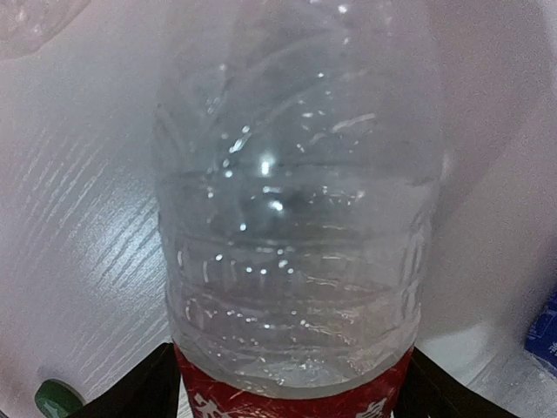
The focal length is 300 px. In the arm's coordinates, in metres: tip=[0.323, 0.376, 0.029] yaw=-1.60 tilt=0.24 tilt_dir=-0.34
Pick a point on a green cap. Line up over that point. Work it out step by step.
Green cap: pixel (57, 399)
Going straight down, the gripper lands at: (279, 329)
Error right in the picture ~ -0.124 m
Error up in the picture ~ -0.051 m
Picture right, in the arm's axes = (cos(yaw), sin(yaw)) = (cos(-1.60), sin(-1.60)) = (-0.029, -1.000)
Picture up, in the arm's axes = (-sin(yaw), cos(yaw)) = (1.000, -0.029)
Move = error right * picture right + error up * picture up = -0.124 * (-0.029, -1.000) + (-0.051) * (1.000, -0.029) = (-0.047, 0.125) m
Target = tip + move = (0.323, 0.376) + (-0.047, 0.125) = (0.276, 0.501) m
Length of the move = sqrt((-0.047)**2 + 0.125**2) = 0.134 m
Lined up before the move (within 0.02 m)? 0.134 >= 0.02, so no
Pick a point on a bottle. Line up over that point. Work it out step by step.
Bottle: pixel (291, 200)
Going straight down, the gripper lands at: (279, 329)
Error right in the picture ~ 0.004 m
Error up in the picture ~ 0.053 m
Picture right, in the arm's axes = (cos(yaw), sin(yaw)) = (cos(-1.60), sin(-1.60)) = (-0.029, -1.000)
Picture up, in the arm's axes = (-sin(yaw), cos(yaw)) = (1.000, -0.029)
Move = error right * picture right + error up * picture up = 0.004 * (-0.029, -1.000) + 0.053 * (1.000, -0.029) = (0.053, -0.006) m
Target = tip + move = (0.323, 0.376) + (0.053, -0.006) = (0.376, 0.370) m
Length of the move = sqrt(0.053**2 + (-0.006)**2) = 0.053 m
Lined up before the move (within 0.02 m)? 0.053 >= 0.02, so no
